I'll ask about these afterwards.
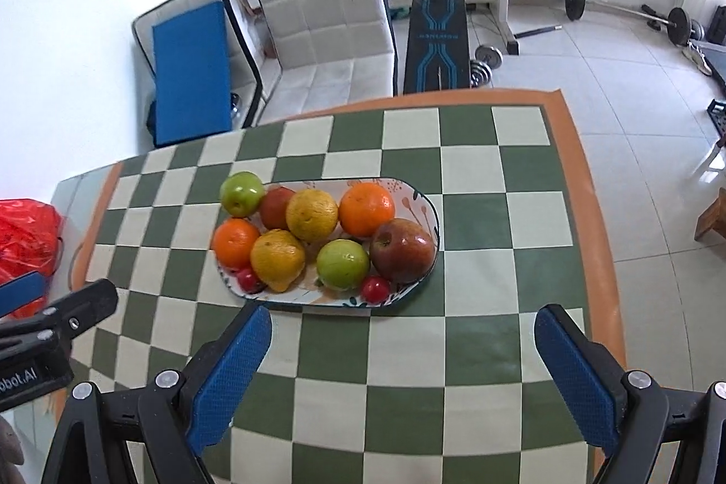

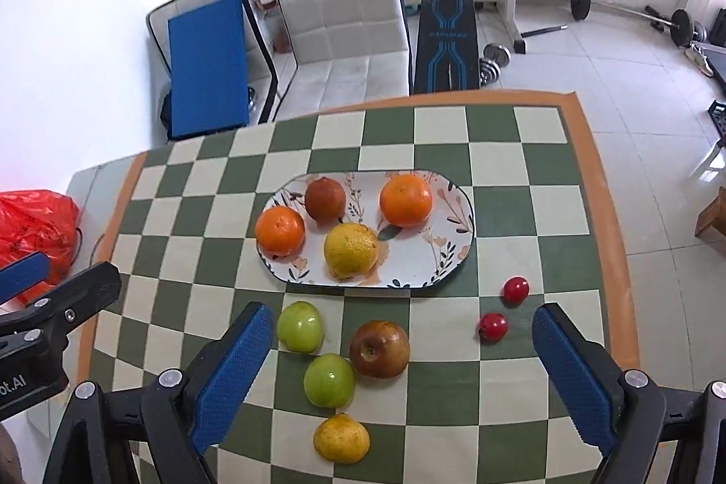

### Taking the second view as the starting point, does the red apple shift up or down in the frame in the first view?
up

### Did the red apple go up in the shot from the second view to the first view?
yes

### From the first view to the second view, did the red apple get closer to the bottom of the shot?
yes

